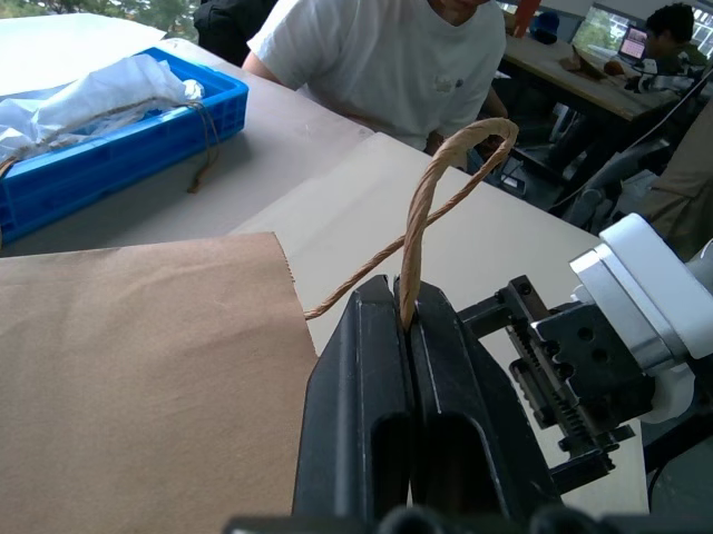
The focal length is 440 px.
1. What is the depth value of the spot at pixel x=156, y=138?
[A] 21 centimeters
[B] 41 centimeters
B
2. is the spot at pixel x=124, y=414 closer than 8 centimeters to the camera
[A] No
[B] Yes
A
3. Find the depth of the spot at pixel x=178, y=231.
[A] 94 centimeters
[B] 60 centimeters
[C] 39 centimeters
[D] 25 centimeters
C
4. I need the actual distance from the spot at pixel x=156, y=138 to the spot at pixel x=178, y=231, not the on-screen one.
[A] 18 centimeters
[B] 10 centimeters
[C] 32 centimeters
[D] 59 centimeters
B
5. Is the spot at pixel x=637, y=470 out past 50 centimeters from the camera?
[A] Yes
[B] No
B
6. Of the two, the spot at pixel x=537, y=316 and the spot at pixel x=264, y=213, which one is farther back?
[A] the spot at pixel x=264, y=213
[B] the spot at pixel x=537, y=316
A
